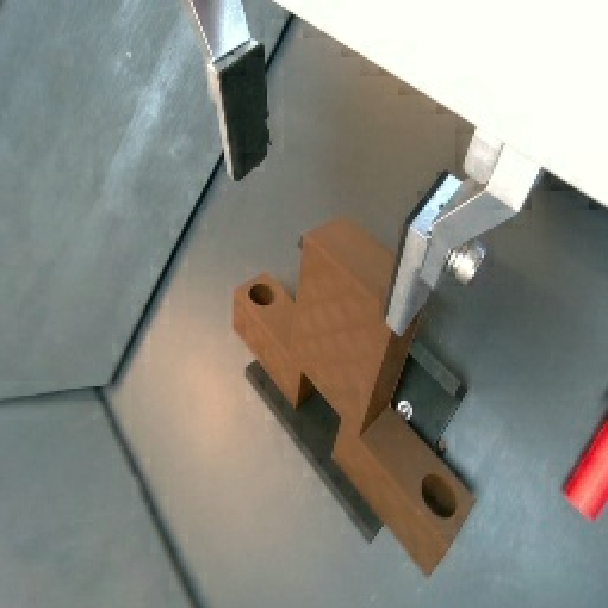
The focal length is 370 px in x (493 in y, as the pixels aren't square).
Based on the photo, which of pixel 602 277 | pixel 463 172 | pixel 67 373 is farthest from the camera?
pixel 67 373

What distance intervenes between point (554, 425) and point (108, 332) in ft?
1.239

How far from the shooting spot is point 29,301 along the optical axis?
0.355 m

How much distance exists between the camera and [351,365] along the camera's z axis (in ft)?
0.648

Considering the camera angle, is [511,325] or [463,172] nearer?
[511,325]

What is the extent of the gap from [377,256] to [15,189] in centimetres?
34.4

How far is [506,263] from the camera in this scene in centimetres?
23.5

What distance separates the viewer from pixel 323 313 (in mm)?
202

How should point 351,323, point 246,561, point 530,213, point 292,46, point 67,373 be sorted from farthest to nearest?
point 67,373 > point 292,46 > point 246,561 > point 530,213 > point 351,323

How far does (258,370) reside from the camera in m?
0.268

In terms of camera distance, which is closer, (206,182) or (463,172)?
(463,172)

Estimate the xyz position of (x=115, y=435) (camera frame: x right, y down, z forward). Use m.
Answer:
(-0.190, 0.099, 0.369)

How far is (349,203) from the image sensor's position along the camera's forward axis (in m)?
0.292

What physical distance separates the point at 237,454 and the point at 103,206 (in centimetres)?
21.7

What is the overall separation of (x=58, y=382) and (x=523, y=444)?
0.410 meters

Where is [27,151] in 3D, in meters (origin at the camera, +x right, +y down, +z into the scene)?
(-0.254, -0.105, 0.332)

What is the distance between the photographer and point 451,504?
0.660 feet

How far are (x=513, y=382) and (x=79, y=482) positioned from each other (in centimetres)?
36.3

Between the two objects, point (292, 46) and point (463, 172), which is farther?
point (292, 46)

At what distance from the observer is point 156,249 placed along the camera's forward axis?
36.3 cm

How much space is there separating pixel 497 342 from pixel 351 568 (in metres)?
0.147

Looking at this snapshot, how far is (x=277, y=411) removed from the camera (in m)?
0.251

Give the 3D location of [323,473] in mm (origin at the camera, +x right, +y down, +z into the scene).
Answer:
(12, 79, 230)
